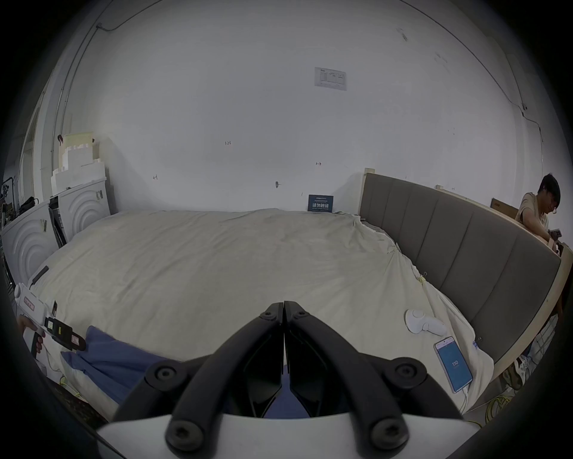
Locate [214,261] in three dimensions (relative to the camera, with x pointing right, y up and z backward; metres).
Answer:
(-0.253, -0.109, -0.551)

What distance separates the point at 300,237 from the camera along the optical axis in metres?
0.747

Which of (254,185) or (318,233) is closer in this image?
(318,233)

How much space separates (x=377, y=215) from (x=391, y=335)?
0.686 metres

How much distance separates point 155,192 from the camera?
109.2 cm

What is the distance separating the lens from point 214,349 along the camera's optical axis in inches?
10.81

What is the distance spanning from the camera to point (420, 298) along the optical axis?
0.374m

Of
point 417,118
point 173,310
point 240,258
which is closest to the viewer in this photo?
point 173,310

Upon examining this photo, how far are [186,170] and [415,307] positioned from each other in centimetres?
144.7

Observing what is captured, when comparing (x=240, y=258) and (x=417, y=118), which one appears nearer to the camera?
(x=240, y=258)

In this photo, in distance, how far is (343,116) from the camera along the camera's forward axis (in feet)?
3.102

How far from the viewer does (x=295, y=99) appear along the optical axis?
2.958 ft

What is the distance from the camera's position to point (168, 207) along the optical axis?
3.754ft

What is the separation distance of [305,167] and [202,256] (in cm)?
85.0

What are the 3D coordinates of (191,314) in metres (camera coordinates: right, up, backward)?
(-0.234, -0.209, -0.342)

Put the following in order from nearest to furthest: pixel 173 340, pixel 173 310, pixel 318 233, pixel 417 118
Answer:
pixel 173 340 < pixel 173 310 < pixel 318 233 < pixel 417 118

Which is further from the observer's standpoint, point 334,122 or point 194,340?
point 334,122

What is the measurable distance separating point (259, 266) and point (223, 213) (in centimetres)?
62.8

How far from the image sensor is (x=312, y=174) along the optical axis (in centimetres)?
110.5

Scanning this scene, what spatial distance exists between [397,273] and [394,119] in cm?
117.2

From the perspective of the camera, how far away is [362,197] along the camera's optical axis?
3.431 feet

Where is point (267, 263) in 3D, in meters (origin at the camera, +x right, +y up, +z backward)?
(-0.066, -0.113, -0.561)

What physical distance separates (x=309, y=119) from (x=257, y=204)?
68.5 centimetres
